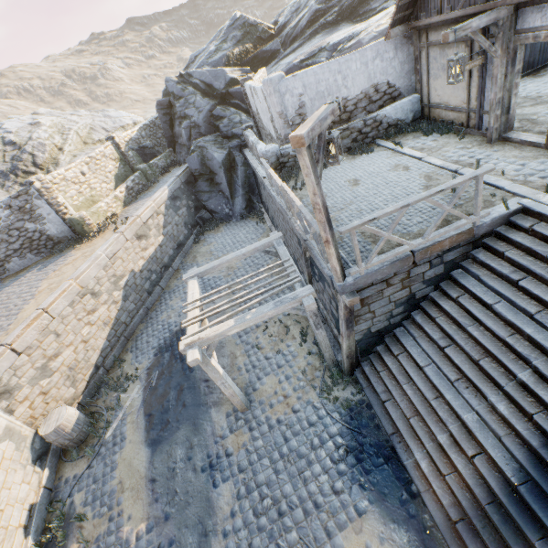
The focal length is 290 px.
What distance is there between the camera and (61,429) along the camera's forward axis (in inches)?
347

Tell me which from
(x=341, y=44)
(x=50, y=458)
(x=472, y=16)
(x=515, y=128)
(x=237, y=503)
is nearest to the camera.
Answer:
(x=237, y=503)

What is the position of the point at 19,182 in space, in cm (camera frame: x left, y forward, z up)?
(1571, 1805, 567)

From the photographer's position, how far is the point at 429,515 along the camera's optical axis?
541cm

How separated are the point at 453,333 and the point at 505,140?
5.73 metres

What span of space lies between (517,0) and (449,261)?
5.51 m

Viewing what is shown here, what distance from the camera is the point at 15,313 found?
1057cm

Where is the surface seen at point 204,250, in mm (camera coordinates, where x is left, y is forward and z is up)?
(3934, 16541, 1359)

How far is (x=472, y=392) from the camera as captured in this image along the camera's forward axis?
5499mm

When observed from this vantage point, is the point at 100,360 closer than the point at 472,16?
No

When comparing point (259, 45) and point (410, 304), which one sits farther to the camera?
point (259, 45)

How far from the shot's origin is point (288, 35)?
21.3 m

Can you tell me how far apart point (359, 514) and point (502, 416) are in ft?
10.7

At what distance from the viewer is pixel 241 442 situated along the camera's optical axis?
763 cm

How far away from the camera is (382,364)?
7.29 meters

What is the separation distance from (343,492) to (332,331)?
3.77 meters

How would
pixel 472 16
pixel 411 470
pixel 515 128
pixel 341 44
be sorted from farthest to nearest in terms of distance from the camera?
1. pixel 341 44
2. pixel 515 128
3. pixel 472 16
4. pixel 411 470

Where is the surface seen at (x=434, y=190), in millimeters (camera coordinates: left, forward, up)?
(-2863, 5222, 1494)

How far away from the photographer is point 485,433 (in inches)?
201

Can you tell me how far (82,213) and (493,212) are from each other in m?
15.9

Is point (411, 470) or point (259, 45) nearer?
point (411, 470)

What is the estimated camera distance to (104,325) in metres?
11.7

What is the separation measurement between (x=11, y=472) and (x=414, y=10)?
1718 centimetres
